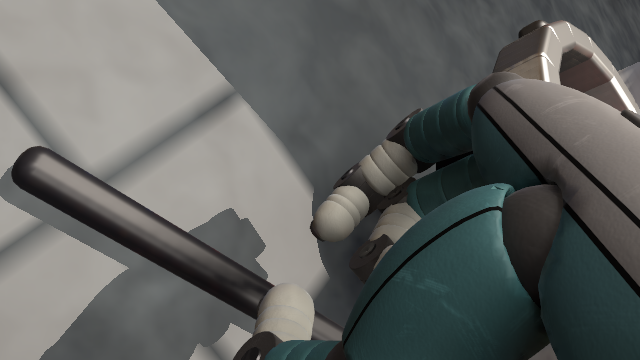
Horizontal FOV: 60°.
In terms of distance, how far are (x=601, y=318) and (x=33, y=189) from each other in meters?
0.113

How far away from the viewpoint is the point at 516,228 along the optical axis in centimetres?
7.6

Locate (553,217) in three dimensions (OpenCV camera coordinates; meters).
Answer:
(0.031, 0.005, 0.074)

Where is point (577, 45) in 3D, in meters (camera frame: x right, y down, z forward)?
(0.113, -0.059, 0.244)

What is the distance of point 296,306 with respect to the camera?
127 millimetres

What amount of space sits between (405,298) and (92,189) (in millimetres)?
81

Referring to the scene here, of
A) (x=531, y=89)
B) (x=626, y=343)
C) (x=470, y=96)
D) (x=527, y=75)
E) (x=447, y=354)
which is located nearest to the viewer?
(x=626, y=343)

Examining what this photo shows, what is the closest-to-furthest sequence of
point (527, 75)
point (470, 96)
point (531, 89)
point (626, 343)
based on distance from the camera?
point (626, 343) < point (531, 89) < point (470, 96) < point (527, 75)

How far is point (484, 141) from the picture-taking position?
0.099 m

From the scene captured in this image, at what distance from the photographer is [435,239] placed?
0.080 metres

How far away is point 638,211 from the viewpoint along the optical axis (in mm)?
64

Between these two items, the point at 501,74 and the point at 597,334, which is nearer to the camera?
the point at 597,334

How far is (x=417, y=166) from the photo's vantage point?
15.4 centimetres

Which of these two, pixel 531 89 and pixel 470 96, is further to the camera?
pixel 470 96

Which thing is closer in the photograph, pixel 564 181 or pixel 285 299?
pixel 564 181

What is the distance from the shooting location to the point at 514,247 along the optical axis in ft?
0.246

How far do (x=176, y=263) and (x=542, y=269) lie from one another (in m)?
0.093

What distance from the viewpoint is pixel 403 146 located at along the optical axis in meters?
0.153

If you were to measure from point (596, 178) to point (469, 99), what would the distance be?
0.053 m

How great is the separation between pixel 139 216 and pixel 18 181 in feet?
0.088

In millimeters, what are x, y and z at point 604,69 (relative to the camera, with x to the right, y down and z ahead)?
(135, -52, 263)

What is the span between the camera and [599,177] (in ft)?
0.235
